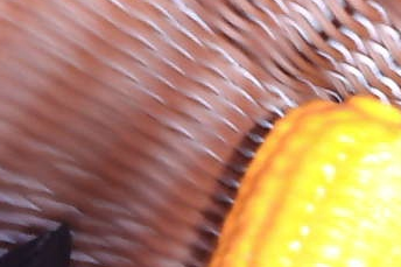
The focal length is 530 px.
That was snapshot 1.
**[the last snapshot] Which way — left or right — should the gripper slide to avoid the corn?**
Left.

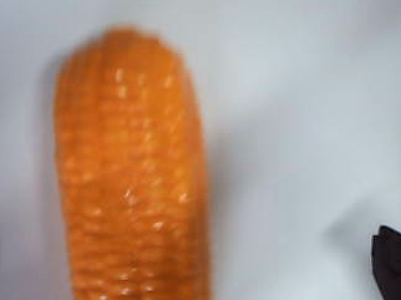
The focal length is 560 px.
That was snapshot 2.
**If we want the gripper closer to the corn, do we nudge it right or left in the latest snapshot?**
Left.

